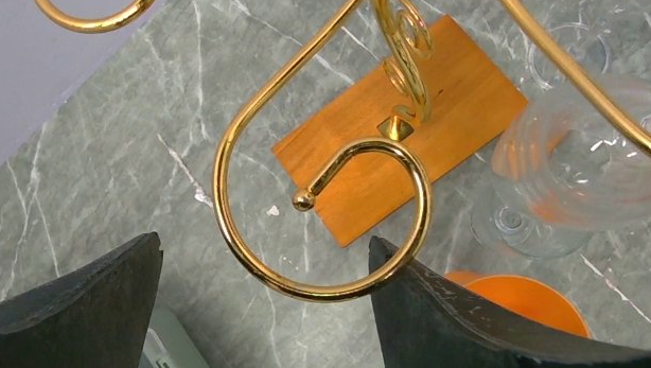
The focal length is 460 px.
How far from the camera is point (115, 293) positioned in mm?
104

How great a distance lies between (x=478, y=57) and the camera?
1.432ft

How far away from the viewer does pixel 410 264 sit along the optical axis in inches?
4.63

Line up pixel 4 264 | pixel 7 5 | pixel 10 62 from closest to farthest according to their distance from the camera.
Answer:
pixel 7 5 → pixel 10 62 → pixel 4 264

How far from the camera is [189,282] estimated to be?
0.463 metres

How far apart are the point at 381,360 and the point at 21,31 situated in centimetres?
46.9

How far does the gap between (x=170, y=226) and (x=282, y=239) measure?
124 millimetres

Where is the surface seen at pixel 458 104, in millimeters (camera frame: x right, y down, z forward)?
(120, -73, 433)

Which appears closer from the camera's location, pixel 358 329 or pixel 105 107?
pixel 358 329

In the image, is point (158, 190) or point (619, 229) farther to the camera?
point (158, 190)

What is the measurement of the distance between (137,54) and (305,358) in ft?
1.250

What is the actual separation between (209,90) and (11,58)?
201 millimetres

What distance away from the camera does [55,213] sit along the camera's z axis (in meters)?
0.495

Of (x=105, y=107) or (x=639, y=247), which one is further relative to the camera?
(x=105, y=107)

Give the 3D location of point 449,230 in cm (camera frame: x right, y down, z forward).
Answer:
(11.3, 4.4, 43.7)

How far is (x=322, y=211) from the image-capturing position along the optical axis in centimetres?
43.6

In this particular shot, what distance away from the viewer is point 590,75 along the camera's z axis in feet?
1.446

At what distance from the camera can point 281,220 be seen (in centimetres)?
45.9

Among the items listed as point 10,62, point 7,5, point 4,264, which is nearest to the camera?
point 7,5

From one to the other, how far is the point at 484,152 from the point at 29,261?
0.503 metres

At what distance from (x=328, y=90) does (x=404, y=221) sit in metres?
0.152

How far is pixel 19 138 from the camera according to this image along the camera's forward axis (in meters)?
0.509

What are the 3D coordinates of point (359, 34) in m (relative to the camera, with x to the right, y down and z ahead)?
(0.034, -0.153, 0.477)
